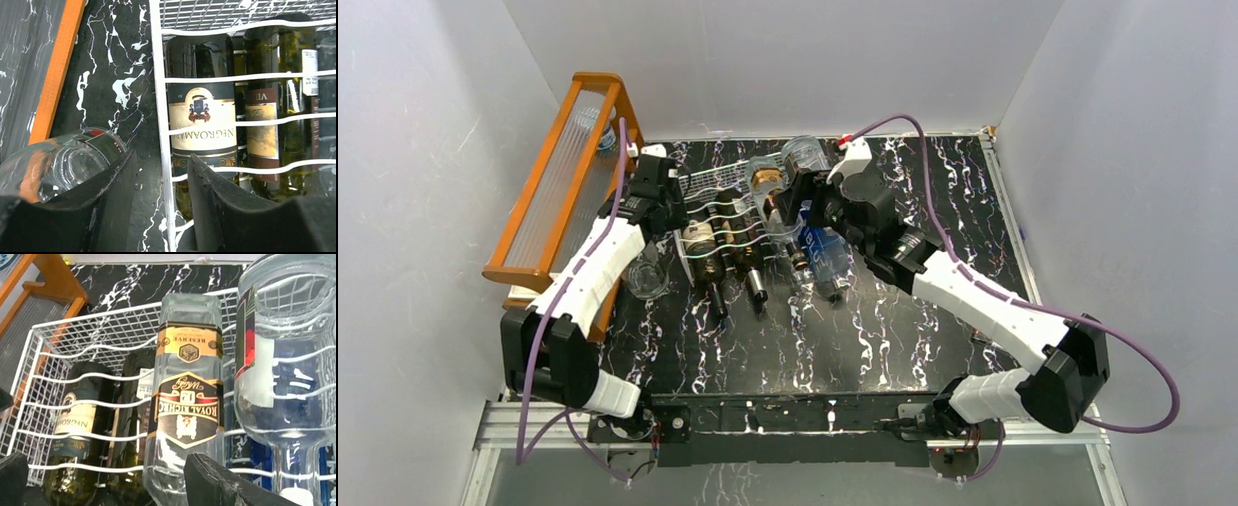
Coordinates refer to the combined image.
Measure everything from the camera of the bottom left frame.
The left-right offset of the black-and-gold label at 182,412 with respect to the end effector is 6.0cm right.
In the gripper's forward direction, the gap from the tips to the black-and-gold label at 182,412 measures 9.9cm.
